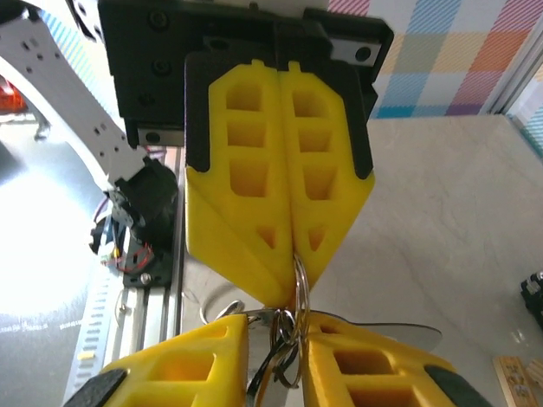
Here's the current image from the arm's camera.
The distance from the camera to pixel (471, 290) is 0.515 m.
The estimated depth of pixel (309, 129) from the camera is 0.093 m.
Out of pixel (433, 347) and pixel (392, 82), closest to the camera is pixel (433, 347).
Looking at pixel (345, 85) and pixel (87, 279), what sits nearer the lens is pixel (345, 85).
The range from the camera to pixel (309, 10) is 0.122 m.
